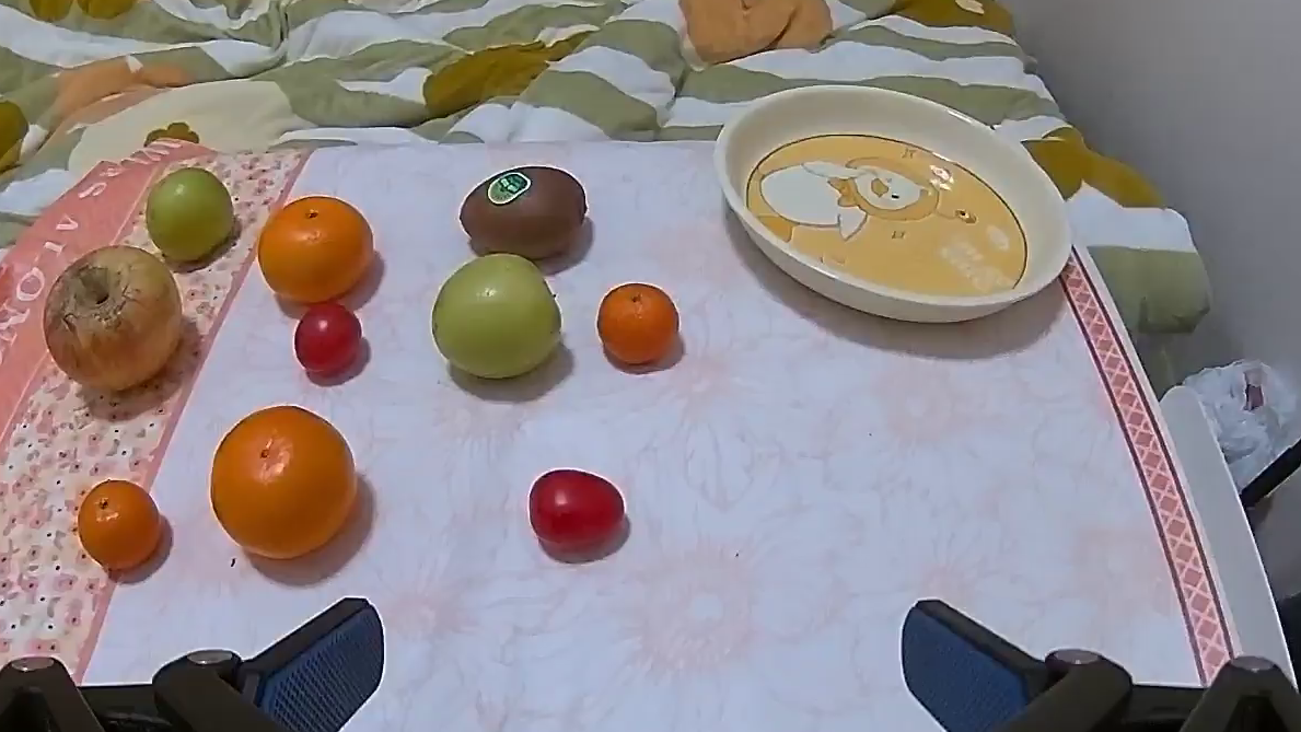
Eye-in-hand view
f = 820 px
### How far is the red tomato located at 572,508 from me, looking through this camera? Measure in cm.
29.5 centimeters

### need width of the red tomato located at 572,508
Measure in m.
0.035 meters

